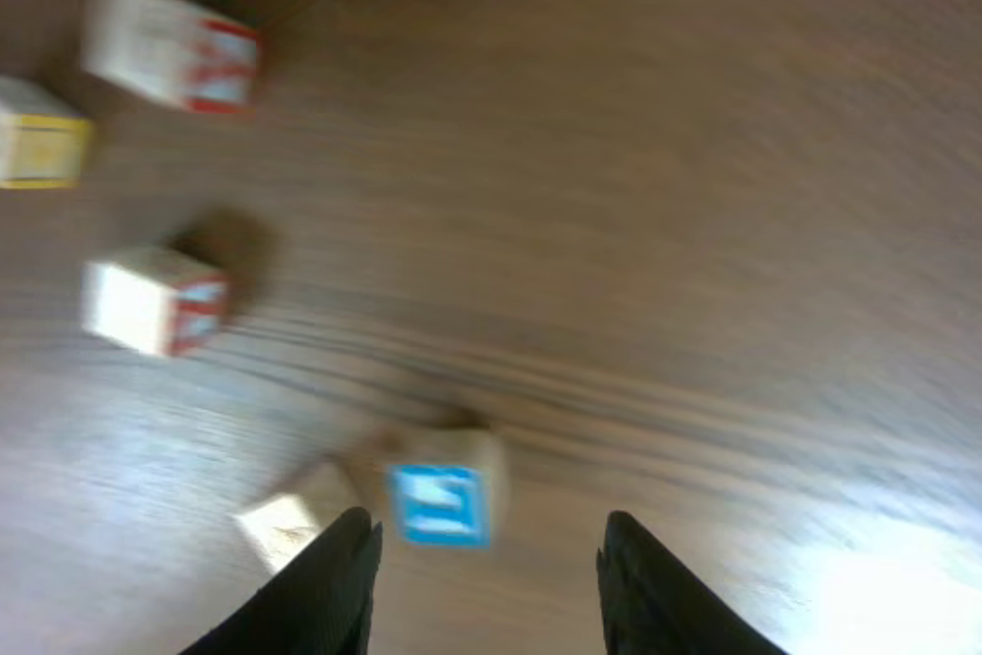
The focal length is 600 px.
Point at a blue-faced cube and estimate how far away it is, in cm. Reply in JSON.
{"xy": [447, 480], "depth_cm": 19.6}
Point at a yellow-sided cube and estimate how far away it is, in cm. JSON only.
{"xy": [4, 134], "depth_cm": 20.8}
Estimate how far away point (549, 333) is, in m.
0.211
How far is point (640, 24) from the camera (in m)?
0.180
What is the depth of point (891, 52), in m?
0.166
